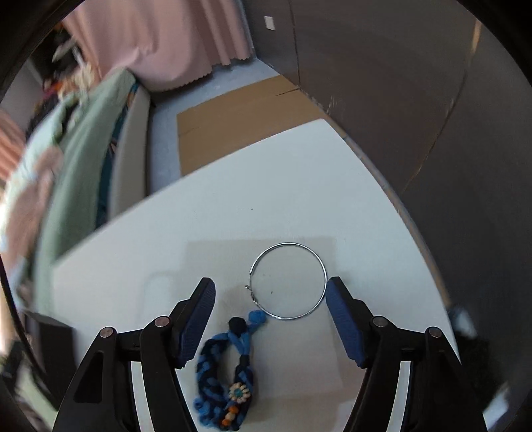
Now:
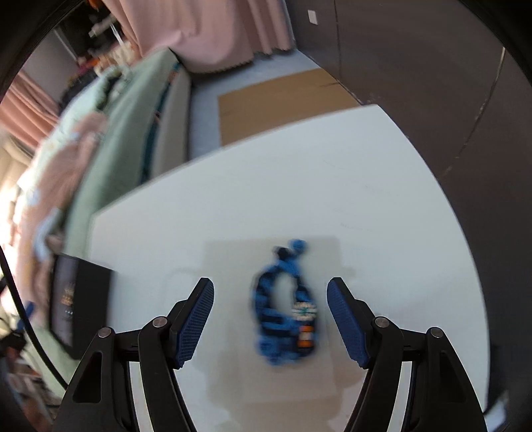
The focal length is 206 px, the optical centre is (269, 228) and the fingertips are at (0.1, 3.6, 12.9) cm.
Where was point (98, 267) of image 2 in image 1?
[58, 327]
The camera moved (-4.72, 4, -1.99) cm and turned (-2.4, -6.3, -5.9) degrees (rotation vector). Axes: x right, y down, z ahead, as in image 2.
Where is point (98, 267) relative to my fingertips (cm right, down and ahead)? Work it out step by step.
In image 1: (58, 327)
Lens distortion: too large to triangulate
Estimated depth ≈ 16.5 cm
Right of the camera ≈ -18.9 cm
Down from the camera ≈ 4.2 cm
Offset = (right, down, depth) - fingertips = (-18.9, 4.2, 16.5) - (0.1, 3.6, 12.9) = (-19.0, 0.6, 3.6) cm
Between the fingers? no
